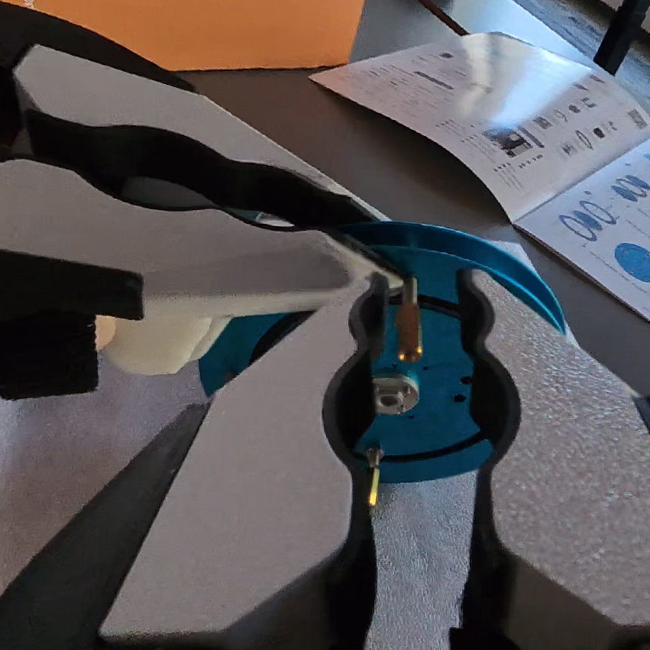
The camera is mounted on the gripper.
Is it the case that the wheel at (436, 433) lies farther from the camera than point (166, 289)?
Yes.
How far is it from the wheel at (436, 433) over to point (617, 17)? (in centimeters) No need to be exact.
Approximately 189 centimeters.
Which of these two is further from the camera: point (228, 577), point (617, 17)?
Point (617, 17).
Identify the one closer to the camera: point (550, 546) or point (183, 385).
Point (550, 546).
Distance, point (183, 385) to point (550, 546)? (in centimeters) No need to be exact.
Approximately 22 centimeters.
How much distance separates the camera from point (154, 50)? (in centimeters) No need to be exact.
Approximately 43 centimeters.
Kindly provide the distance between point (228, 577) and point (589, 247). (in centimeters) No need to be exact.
Approximately 39 centimeters.
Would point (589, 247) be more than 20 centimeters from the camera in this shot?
Yes.
